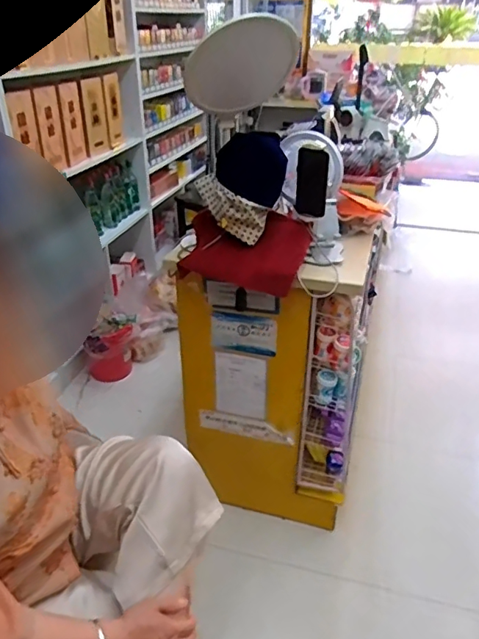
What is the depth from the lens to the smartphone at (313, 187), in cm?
120.2
